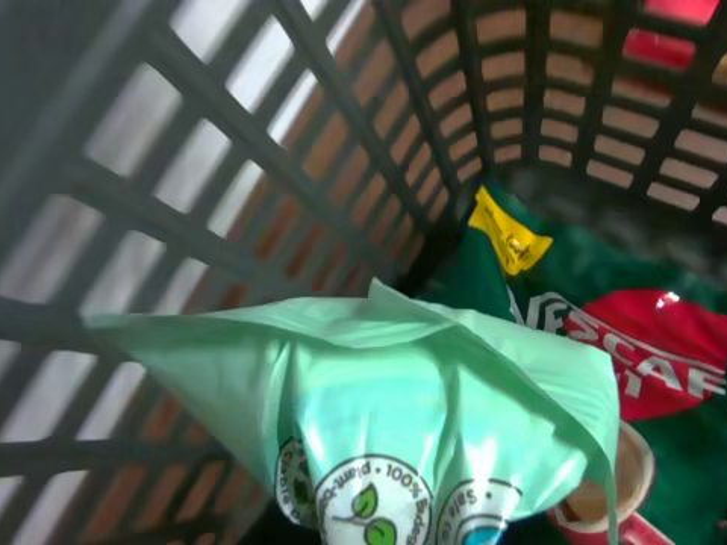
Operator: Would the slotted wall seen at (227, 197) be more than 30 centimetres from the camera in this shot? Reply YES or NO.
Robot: NO
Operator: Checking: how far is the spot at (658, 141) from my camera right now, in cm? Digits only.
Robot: 22
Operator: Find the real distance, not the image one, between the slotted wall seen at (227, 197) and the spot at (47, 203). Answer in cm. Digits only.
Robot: 5
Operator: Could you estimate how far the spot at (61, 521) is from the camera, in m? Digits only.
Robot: 0.16
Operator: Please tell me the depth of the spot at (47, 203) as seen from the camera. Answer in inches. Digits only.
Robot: 5
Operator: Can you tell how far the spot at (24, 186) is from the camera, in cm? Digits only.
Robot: 12
